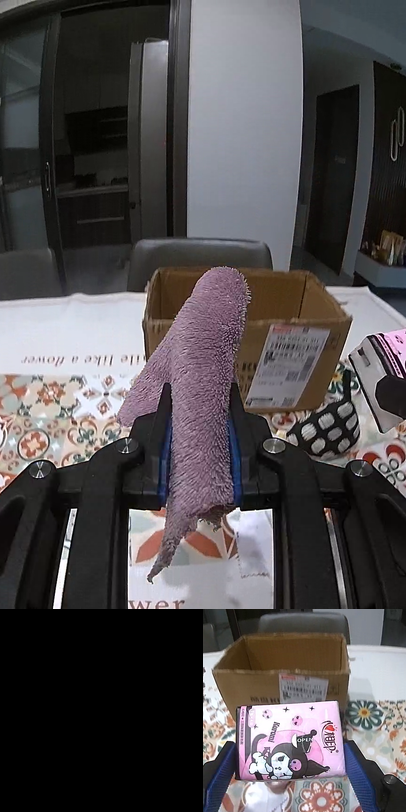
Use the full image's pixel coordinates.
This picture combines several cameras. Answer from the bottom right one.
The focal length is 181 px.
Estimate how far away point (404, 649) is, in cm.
57.5
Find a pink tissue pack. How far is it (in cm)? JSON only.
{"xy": [289, 742], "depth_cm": 11.2}
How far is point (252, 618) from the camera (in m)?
3.269
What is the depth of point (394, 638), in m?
2.240
